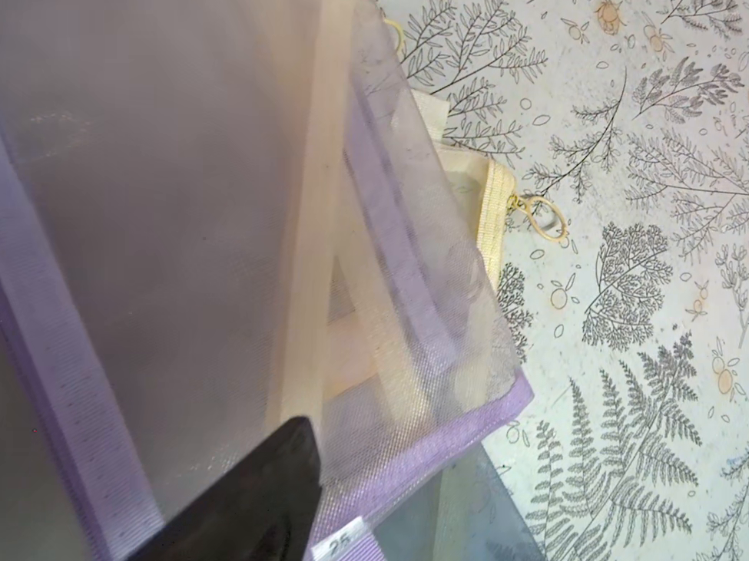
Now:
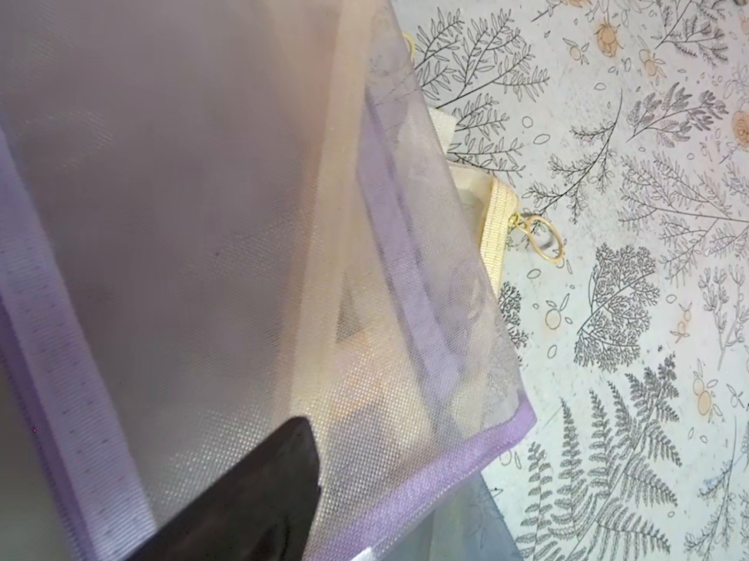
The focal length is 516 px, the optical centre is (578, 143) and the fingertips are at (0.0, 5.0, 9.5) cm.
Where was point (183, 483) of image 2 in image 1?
[186, 474]
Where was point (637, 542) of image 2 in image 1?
[656, 521]
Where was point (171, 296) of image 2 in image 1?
[166, 285]
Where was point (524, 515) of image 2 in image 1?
[533, 492]
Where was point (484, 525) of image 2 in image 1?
[491, 501]
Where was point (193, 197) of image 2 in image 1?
[183, 189]
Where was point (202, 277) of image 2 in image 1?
[195, 266]
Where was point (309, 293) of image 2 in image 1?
[300, 279]
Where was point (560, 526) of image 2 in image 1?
[572, 504]
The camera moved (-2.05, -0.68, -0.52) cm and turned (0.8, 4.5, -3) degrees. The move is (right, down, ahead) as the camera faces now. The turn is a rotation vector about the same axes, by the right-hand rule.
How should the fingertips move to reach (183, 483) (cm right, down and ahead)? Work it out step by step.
In image 1: (186, 474)
Lens distortion: small
With the camera's turn undone = (186, 474) rotated by (-0.8, -4.5, 3) degrees = (95, 484)
Parallax in x = 95 - 183 = -88 px
Pixels from centre = 95 - 578 = -483 px
Depth = (focal length * move right - pixels from centre * move ahead) / parallax = (516 * (-2.05) - (-483) * (-0.52)) / (-88) = (-1057.8 - 251.16) / (-88) = -1308.96 / (-88) = 14.9 cm
Right of the camera: about -11.4 cm
Down from the camera: about 9.2 cm
From the fingertips = (right, down, depth) - fingertips = (-11.4, 9.2, 14.9) - (0.0, 5.0, 9.5) = (-11.4, 4.2, 5.4) cm
Is that point where the fingertips would close? no
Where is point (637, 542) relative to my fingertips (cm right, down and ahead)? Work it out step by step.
In image 1: (656, 521)
Lens distortion: small
With the camera's turn undone = (656, 521) rotated by (-0.8, -4.5, 3) degrees = (595, 532)
Parallax in x = 595 - 637 = -42 px
Pixels from centre = 595 - 578 = 17 px
Depth = (focal length * move right - pixels from centre * move ahead) / parallax = (516 * (-2.05) - 17 * (-0.52)) / (-42) = (-1057.8 - (-8.84)) / (-42) = -1048.96 / (-42) = 25.0 cm
Right of the camera: about 2.9 cm
Down from the camera: about 18.1 cm
From the fingertips = (right, down, depth) - fingertips = (2.9, 18.1, 25.0) - (0.0, 5.0, 9.5) = (2.9, 13.1, 15.5) cm
Is that point where the fingertips would close? no
